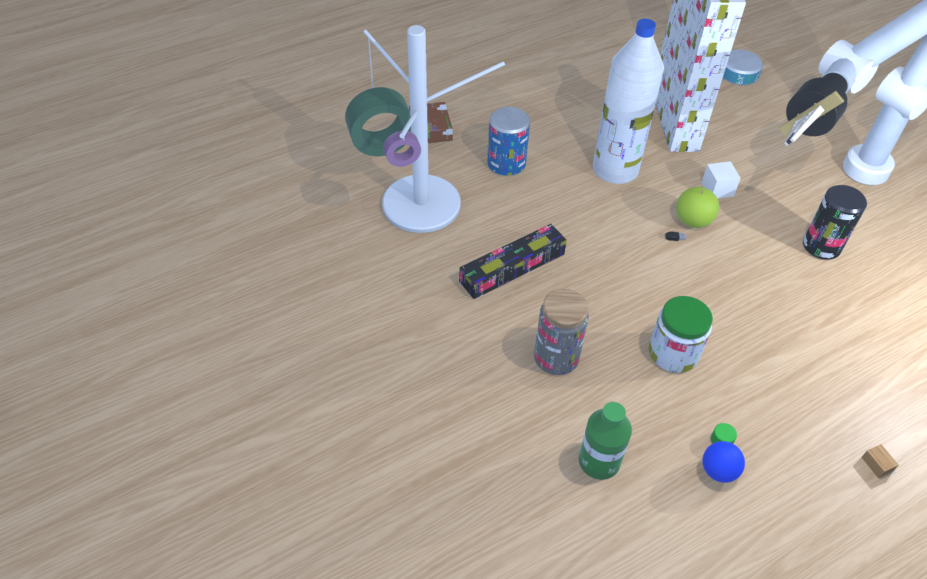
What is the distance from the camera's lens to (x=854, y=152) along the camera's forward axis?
1.57m

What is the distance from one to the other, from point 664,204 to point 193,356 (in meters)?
0.86

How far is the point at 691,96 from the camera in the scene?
1.51m

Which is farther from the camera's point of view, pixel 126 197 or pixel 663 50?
pixel 663 50

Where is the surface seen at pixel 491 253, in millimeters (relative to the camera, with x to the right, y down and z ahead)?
(46, -60, 1384)

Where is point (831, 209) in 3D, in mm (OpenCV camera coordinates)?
(603, -131, 1362)

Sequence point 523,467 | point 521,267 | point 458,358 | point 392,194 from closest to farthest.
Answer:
point 523,467 < point 458,358 < point 521,267 < point 392,194

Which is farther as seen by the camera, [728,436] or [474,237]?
[474,237]

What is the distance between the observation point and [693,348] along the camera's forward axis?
123.1cm

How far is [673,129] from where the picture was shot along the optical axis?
158.5 cm

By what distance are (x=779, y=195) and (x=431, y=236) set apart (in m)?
0.65

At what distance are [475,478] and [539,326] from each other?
23.9 centimetres

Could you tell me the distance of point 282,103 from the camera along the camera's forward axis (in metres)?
1.69

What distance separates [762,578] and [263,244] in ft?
3.07

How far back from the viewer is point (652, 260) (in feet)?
4.70

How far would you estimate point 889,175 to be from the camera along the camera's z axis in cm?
156.1

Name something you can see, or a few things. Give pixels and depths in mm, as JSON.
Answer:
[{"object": "jar", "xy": [681, 334], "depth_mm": 1212}, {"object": "block", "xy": [880, 461], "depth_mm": 1172}]

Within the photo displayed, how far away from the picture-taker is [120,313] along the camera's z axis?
1341mm
